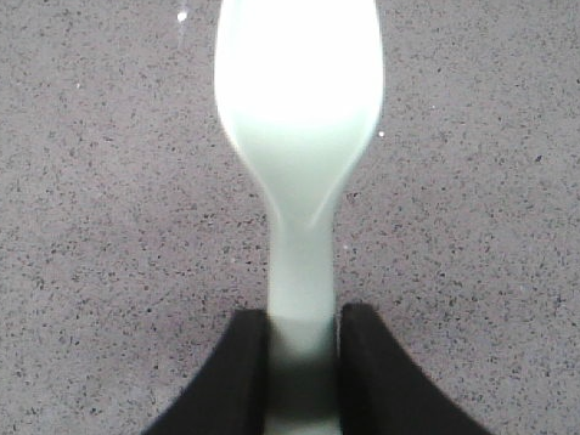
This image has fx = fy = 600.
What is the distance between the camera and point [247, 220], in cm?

38.4 cm

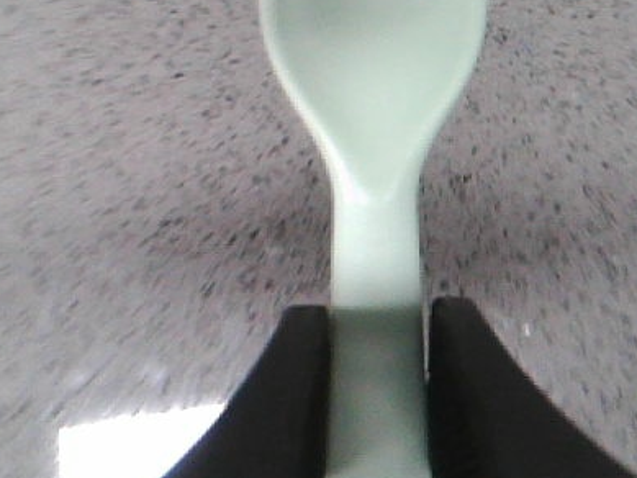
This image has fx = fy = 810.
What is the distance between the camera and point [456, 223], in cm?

26.1 cm

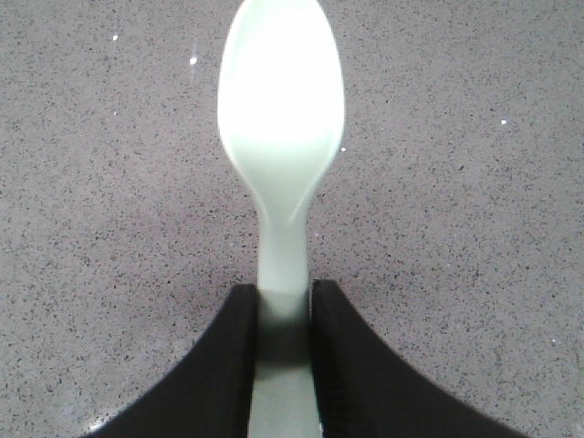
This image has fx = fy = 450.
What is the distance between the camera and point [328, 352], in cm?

9.1 cm

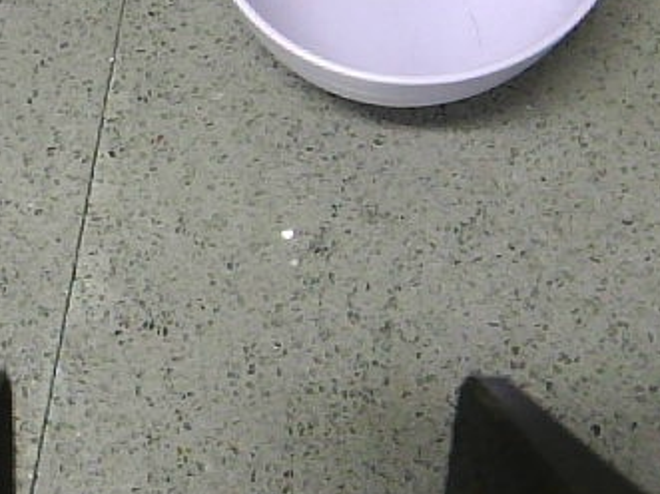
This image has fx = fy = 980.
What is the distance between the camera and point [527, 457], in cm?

9.9 cm

